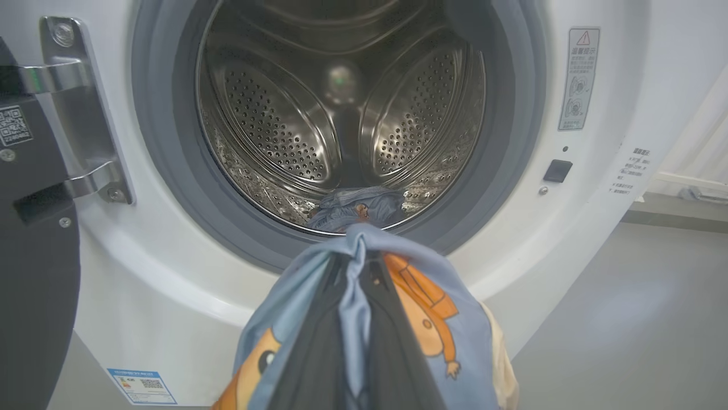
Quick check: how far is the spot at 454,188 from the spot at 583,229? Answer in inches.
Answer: 5.6 in
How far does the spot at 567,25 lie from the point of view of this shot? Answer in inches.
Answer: 8.2 in
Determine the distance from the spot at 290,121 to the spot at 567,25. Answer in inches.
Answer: 19.5 in
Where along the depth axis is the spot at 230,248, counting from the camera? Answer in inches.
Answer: 11.2 in
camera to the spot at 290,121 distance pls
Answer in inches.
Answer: 23.4 in
